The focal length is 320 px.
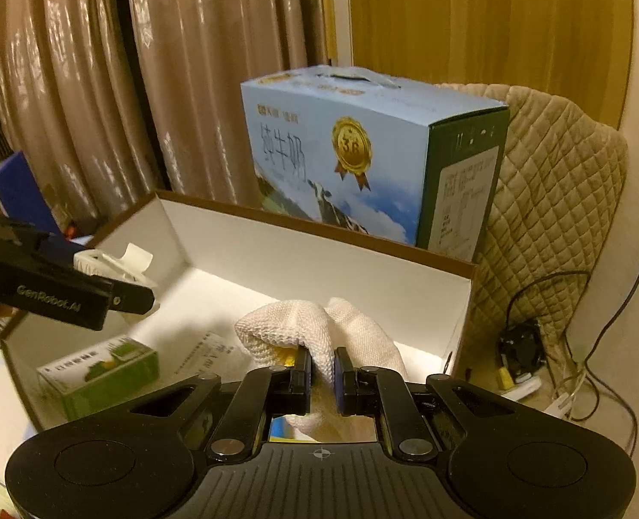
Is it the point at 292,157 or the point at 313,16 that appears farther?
the point at 313,16

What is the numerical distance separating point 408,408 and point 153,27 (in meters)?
1.40

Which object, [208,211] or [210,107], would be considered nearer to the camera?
[208,211]

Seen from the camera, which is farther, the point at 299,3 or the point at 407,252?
the point at 299,3

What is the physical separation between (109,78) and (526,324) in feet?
5.37

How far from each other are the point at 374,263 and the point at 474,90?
11.08 inches

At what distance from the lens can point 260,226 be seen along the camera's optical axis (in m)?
0.28

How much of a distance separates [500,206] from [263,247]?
1.084ft

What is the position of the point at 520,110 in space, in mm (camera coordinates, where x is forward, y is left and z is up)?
(336, -268, 205)

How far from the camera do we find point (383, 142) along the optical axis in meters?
0.21

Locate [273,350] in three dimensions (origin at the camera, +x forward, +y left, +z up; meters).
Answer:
(0.123, 0.018, -0.036)

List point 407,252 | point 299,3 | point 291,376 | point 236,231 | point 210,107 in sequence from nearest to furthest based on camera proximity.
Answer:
point 291,376
point 407,252
point 236,231
point 299,3
point 210,107

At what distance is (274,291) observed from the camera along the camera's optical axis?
1.098 ft

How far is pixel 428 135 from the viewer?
17.7cm

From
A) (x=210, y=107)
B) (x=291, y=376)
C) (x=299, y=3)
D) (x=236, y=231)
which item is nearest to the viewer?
(x=291, y=376)

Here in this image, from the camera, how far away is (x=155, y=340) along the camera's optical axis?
11.81 inches

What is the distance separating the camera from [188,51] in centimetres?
97.8

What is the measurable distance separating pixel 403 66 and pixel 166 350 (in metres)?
0.43

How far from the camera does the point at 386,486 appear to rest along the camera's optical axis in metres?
0.04

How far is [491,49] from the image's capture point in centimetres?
31.5

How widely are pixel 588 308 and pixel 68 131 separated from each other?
6.675 ft

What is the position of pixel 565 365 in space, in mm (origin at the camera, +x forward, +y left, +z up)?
(536, -555, -230)

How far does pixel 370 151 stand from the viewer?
0.23 meters
